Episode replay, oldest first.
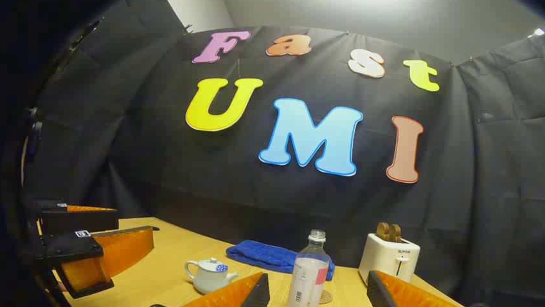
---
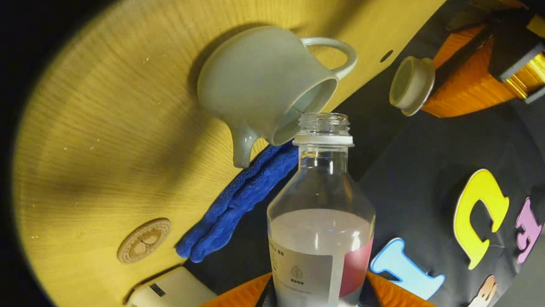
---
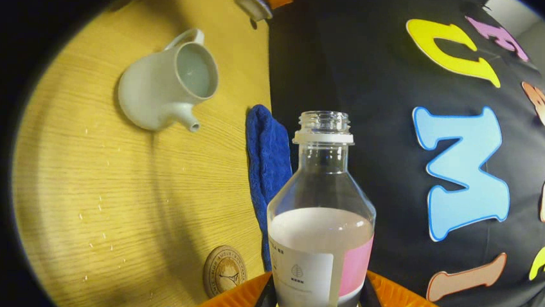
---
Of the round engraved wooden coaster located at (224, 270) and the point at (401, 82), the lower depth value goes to the round engraved wooden coaster located at (224, 270).
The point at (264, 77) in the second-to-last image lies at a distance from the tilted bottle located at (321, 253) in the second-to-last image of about 0.10 metres.
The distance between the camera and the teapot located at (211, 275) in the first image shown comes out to 0.29 metres.
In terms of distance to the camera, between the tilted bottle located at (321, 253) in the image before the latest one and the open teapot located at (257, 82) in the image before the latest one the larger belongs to the open teapot.
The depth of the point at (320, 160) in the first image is 0.71 metres.
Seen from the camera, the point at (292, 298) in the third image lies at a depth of 0.08 metres.
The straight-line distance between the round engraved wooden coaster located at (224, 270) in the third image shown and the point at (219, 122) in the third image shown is 0.24 metres.
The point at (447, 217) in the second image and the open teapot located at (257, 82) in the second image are 0.59 metres apart.
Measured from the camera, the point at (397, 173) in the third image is 0.38 metres away.
